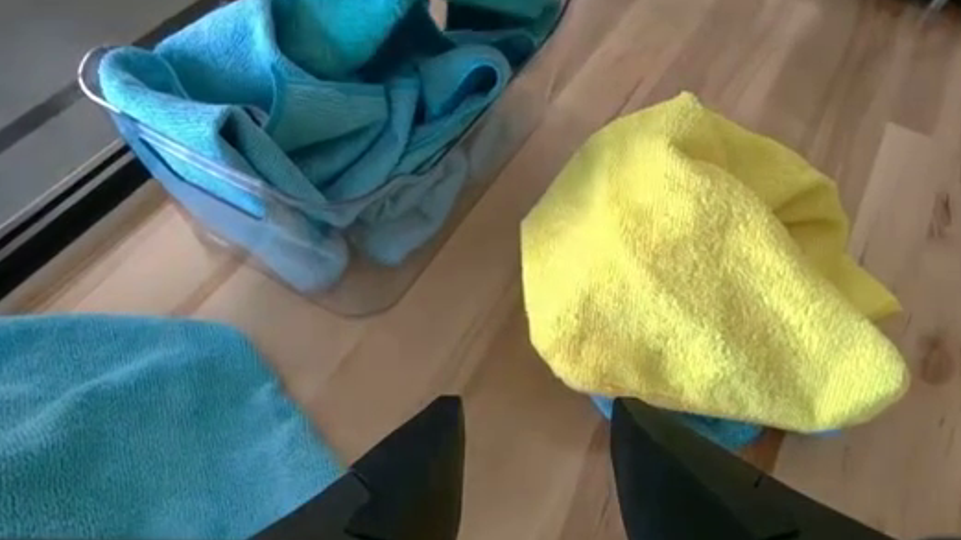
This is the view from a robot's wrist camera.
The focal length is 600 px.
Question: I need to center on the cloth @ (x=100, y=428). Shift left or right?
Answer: Left

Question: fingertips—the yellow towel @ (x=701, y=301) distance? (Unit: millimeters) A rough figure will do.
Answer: 182 mm

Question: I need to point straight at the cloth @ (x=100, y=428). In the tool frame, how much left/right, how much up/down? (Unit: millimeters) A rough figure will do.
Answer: Left: 185 mm / down: 79 mm

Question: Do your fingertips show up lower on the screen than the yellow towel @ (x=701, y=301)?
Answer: Yes

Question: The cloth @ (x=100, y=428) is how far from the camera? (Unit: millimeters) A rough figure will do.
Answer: 265 mm

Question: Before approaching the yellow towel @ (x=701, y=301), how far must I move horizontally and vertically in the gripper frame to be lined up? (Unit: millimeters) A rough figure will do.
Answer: Right: 84 mm / down: 26 mm

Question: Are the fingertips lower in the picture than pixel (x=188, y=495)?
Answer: No

